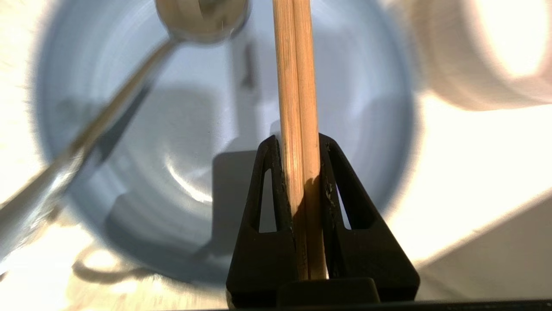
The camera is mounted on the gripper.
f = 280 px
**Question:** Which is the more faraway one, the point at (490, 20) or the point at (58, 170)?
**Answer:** the point at (490, 20)

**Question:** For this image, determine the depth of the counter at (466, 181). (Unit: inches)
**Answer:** 7.2 inches

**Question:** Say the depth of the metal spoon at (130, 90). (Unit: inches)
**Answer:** 5.9 inches

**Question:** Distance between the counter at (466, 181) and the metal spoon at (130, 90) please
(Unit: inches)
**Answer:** 8.5 inches

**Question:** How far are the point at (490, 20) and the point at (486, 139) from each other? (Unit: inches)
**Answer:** 3.2 inches

